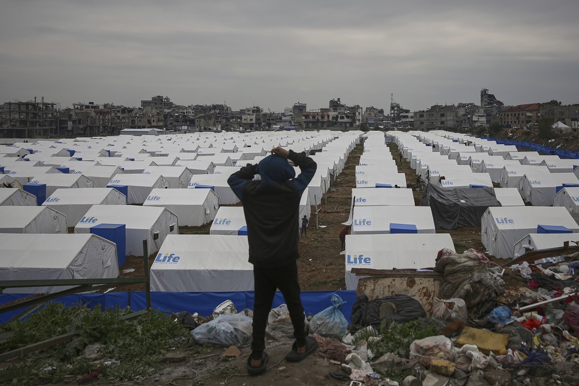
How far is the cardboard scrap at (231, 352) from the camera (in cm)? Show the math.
Edge pixels: (222, 353), (241, 353)
True size ≈ 19.0 cm
Size in the image = 241 - 222 = 19 px
Focal length ≈ 470 px
Depth = focal length * true size / size in the image = 470 * 19.0 / 19 = 470.0 cm
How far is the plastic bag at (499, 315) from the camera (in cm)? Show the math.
Edge pixels: (486, 316), (512, 316)
True size ≈ 30.3 cm
Size in the image = 512 - 486 = 26 px
Depth = focal length * true size / size in the image = 470 * 30.3 / 26 = 547.7 cm
